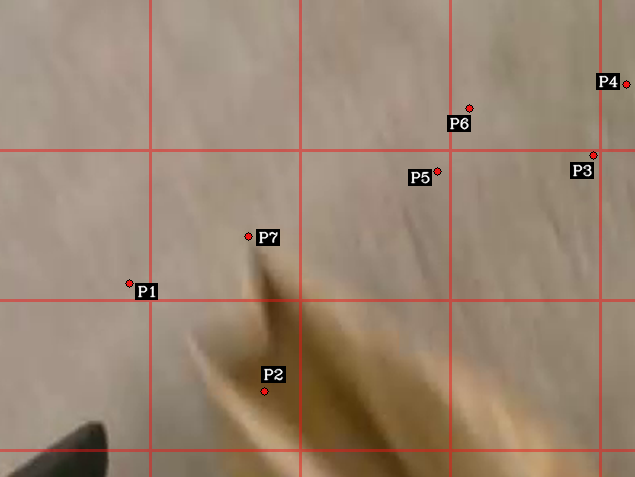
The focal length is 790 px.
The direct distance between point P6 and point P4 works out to 39mm.
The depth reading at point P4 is 195mm.
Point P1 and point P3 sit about 112mm from each other.
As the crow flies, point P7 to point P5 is 47mm.
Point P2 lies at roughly 151mm from the camera.
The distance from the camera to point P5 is 190mm.
